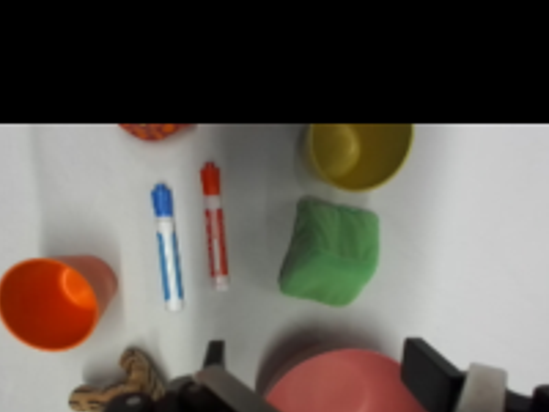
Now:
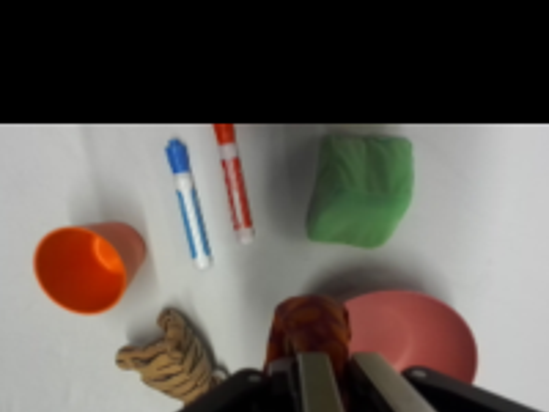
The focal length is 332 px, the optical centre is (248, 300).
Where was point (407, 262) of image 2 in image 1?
[369, 322]
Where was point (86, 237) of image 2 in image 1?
[55, 269]
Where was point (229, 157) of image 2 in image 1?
[212, 208]
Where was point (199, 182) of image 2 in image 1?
[180, 227]
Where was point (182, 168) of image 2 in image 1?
[165, 212]
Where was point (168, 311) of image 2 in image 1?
[133, 352]
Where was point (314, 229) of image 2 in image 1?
[287, 284]
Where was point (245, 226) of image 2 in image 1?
[221, 274]
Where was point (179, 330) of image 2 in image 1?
[144, 373]
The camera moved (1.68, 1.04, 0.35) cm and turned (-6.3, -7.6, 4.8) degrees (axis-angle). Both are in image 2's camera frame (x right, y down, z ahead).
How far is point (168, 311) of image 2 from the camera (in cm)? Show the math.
Same point in image 1: (133, 352)
Lens distortion: small
With the camera's turn undone = (133, 352) rotated by (6.3, 7.6, -4.8) degrees = (184, 321)
Disparity in x = 184 - 168 = 16 px
Pixels from centre = 184 - 248 = -64 px
Depth = (focal length * move right - pixels from centre * move ahead) / disparity = (332 * 1.68 - (-64) * 0.35) / 16 = (557.76 - (-22.4)) / 16 = 580.16 / 16 = 36.3 cm
